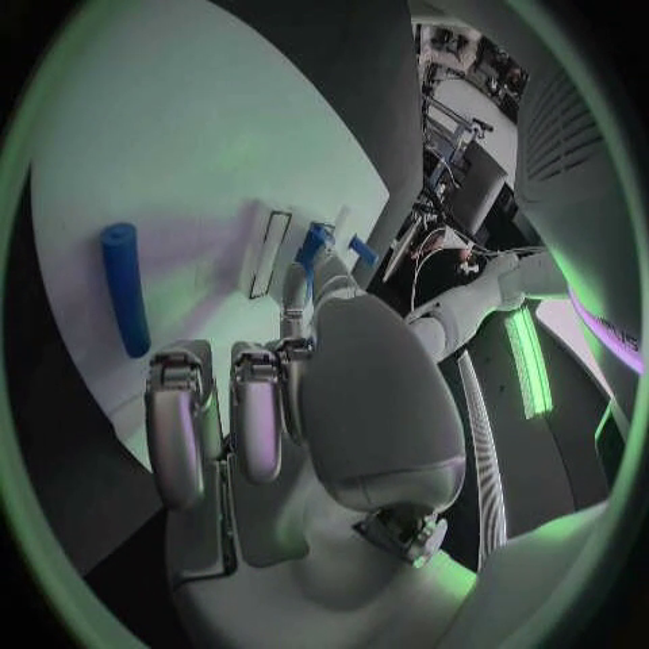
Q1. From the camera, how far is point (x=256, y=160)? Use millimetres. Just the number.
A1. 77

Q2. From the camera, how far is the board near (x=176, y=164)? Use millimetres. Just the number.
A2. 48

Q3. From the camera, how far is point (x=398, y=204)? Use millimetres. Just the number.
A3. 375

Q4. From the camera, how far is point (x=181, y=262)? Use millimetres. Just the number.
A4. 75

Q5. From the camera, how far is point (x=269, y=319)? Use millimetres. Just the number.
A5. 191

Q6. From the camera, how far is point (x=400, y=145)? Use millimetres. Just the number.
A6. 199

